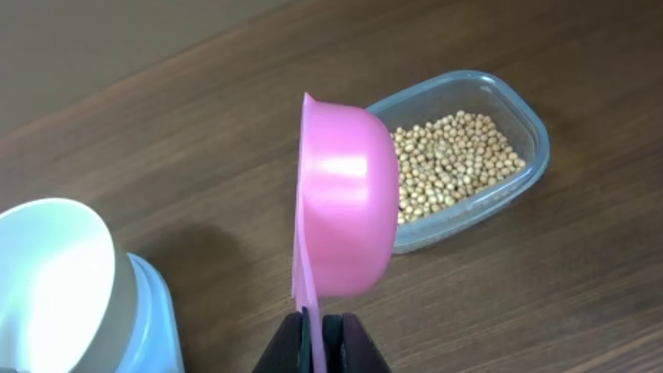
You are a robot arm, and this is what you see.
camera to point (540, 369) distance pls
Answer in a sentence.
The distance between the camera and point (540, 369) comes out to 320 millimeters.
camera to point (215, 230) distance pls
Answer in a sentence.
The distance between the camera and point (215, 230) comes out to 440 millimeters.
camera to point (79, 205) distance pls
Answer in a sentence.
The distance between the camera and point (79, 205) comes out to 350 millimeters.
camera to point (643, 124) distance pls
Answer in a sentence.
The distance between the camera and point (643, 124) comes out to 395 millimeters.
camera to point (26, 301) distance pls
Answer in a sentence.
The distance between the camera and point (26, 301) comes out to 386 millimeters.
camera to point (408, 157) distance pls
Answer in a sentence.
The distance between the camera and point (408, 157) comes out to 373 millimeters.
